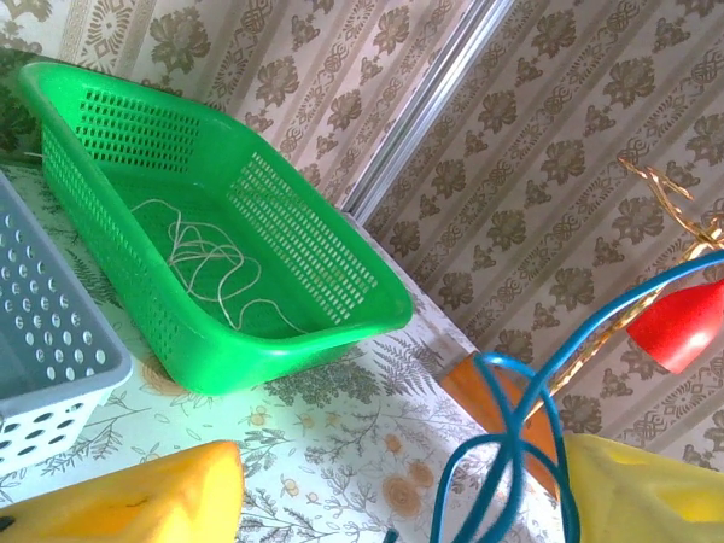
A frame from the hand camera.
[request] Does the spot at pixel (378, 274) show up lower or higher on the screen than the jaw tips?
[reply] higher
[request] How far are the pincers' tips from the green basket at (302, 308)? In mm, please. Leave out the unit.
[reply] 448
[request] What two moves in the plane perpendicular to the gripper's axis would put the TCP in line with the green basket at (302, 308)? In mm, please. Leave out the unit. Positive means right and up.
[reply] -102, -178
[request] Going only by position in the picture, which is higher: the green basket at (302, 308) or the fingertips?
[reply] the green basket at (302, 308)
